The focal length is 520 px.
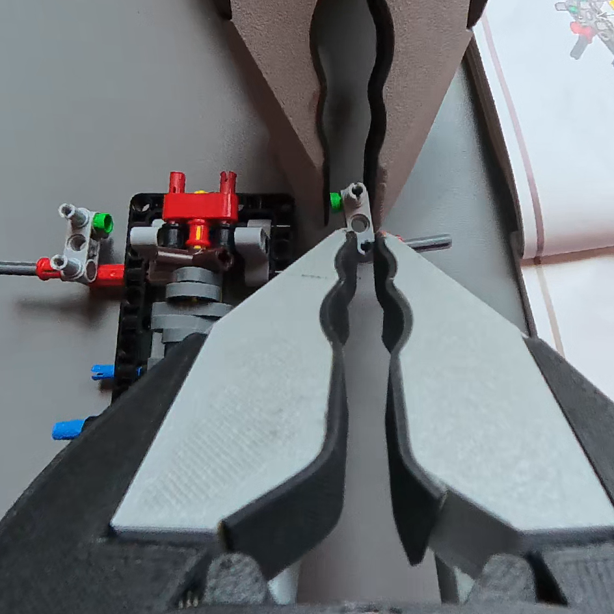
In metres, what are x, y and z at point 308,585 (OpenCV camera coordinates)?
(0.002, 0.084, 0.164)

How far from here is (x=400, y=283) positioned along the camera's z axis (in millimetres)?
109

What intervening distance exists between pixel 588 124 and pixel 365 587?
0.550ft

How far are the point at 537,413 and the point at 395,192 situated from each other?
95 mm

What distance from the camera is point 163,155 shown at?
0.20 metres

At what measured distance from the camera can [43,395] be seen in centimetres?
18.6

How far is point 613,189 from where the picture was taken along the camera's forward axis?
16.1 centimetres

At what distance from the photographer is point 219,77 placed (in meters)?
0.20

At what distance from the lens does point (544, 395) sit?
0.08 m

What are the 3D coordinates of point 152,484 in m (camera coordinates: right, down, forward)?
(-0.020, 0.023, 0.073)

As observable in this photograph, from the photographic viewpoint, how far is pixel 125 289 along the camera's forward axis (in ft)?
0.59

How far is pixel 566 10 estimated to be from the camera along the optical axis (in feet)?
0.60

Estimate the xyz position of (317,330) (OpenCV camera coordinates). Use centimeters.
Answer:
(0.3, 0.4, 9.7)

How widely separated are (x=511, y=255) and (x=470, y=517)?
13.1 centimetres

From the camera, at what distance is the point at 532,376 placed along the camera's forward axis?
3.31 inches
